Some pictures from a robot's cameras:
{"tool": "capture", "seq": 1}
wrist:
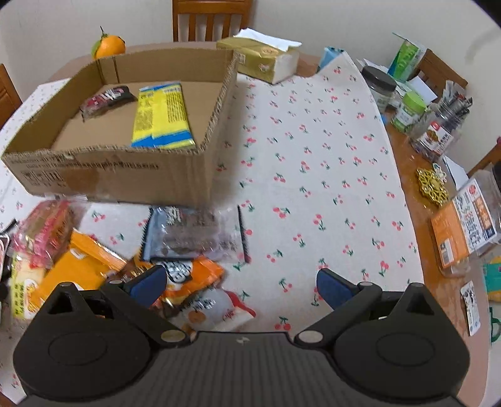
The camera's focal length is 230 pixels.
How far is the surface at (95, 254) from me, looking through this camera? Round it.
7 in
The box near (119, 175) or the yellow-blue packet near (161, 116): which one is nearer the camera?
the box
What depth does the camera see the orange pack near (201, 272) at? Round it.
7 in
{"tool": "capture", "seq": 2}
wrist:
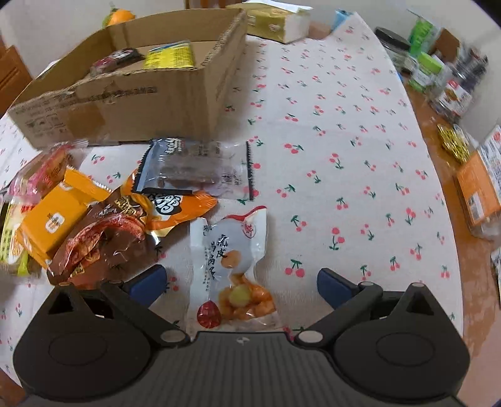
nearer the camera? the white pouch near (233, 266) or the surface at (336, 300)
the surface at (336, 300)
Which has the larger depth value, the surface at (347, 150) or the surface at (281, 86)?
the surface at (281, 86)
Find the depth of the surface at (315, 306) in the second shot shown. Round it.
6 in
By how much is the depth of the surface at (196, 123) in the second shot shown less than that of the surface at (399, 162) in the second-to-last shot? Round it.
5 in
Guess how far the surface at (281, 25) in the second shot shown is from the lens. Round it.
11 in
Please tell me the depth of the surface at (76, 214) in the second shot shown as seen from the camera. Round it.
6 in
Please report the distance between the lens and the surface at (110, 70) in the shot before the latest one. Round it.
12 in
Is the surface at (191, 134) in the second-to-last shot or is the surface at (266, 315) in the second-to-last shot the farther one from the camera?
the surface at (191, 134) in the second-to-last shot
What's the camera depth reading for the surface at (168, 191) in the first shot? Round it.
8 in
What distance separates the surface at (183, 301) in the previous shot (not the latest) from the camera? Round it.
7 in
